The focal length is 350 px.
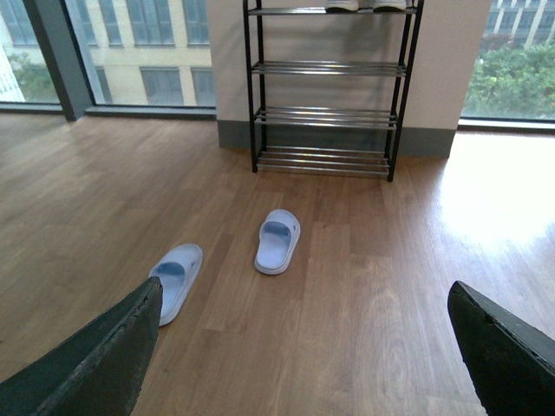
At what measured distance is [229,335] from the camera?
0.706 metres

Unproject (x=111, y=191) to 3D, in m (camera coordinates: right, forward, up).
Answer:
(-0.586, 1.212, 0.071)

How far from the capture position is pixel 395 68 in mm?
1251

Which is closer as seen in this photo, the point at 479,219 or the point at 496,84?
the point at 479,219

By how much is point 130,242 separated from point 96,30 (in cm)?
144.8

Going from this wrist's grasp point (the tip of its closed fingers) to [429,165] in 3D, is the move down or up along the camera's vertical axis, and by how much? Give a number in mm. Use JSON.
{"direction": "up", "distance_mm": 207}

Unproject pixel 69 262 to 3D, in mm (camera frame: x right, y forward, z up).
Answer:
(-547, 900, -131)

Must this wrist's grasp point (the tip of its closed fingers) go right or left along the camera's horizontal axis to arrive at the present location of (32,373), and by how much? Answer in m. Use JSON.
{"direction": "left", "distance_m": 0.053}

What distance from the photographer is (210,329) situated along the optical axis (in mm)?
720

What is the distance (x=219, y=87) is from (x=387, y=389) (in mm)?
1257

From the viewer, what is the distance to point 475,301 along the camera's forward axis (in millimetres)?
88

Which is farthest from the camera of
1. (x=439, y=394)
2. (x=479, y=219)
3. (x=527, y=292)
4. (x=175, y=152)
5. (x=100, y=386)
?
(x=175, y=152)

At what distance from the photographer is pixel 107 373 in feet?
0.236

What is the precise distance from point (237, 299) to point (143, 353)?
71.6cm

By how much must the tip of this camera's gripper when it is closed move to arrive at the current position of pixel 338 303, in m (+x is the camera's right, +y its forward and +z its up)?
(0.127, 0.668, -0.182)

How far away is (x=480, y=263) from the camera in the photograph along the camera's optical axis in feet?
2.823

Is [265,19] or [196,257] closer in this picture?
[196,257]

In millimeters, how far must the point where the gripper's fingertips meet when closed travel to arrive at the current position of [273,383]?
595

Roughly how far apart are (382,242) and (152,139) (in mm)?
1204

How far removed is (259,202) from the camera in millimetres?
1135

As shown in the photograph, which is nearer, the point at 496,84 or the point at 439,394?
the point at 439,394

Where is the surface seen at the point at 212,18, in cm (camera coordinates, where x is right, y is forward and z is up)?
(-24.7, 128.6, 72.7)

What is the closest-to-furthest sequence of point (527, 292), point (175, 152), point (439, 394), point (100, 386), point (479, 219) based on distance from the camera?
point (100, 386) < point (439, 394) < point (527, 292) < point (479, 219) < point (175, 152)

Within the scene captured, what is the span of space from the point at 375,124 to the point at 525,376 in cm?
142.3

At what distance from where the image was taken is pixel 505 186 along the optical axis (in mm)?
1214

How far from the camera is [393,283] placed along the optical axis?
31.99 inches

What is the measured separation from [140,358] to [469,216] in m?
1.148
